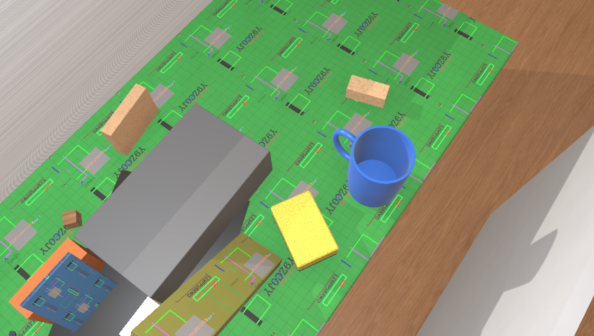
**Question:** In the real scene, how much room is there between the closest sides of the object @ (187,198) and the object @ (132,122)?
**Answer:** 6.6 centimetres.

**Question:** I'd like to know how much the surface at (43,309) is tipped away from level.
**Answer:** 66°.

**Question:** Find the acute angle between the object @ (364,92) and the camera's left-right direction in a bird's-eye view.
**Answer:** 20°.

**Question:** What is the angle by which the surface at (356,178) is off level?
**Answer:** 89°.

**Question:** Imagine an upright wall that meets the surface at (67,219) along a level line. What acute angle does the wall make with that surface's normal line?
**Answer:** 0°.

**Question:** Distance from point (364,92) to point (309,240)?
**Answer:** 26.8 centimetres.

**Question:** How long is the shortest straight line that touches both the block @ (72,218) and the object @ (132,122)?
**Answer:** 11.3 centimetres.

